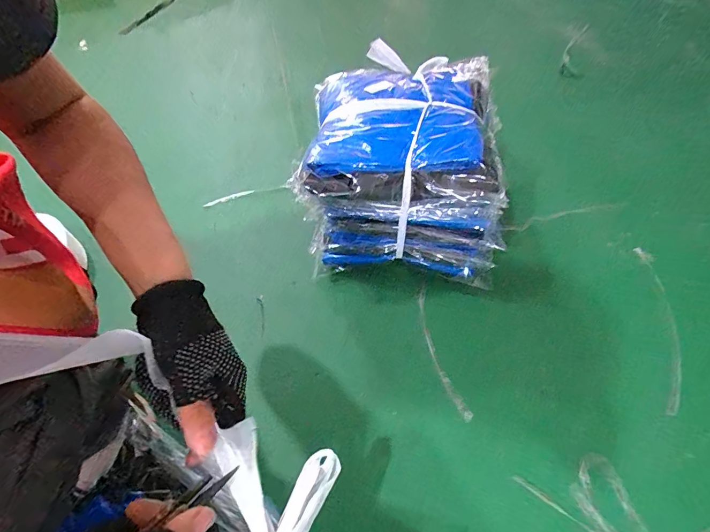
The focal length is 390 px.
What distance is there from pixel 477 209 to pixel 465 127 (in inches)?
4.38

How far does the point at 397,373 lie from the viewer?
0.530 metres

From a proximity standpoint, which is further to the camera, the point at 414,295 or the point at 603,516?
the point at 414,295

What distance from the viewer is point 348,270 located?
617 millimetres

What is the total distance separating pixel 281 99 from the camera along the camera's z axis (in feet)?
3.445

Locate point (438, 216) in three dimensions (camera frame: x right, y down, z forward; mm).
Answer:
(113, -67, 530)

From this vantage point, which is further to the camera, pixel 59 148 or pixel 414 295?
pixel 414 295

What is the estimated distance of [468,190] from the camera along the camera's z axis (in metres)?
0.495

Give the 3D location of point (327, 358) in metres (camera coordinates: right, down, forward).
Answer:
(-0.039, 0.130, 0.549)

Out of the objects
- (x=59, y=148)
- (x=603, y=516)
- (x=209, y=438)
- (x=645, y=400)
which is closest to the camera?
(x=209, y=438)

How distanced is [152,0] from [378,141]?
159.8 centimetres

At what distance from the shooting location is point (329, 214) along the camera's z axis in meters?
0.568

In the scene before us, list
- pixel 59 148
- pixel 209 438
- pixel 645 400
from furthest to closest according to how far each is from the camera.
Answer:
pixel 645 400
pixel 59 148
pixel 209 438

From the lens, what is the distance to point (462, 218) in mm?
524

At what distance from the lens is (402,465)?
455mm

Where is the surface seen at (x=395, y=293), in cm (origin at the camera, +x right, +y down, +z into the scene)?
(6.2, 4.2, 59.7)

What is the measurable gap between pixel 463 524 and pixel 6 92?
0.570 meters

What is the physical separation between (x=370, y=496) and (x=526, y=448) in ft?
0.615

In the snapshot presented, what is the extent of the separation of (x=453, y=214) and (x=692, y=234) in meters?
0.453

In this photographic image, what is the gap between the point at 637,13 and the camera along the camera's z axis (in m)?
0.425

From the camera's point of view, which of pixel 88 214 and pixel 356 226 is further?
pixel 356 226

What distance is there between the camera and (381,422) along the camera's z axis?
0.488m

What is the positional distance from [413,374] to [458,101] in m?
0.397
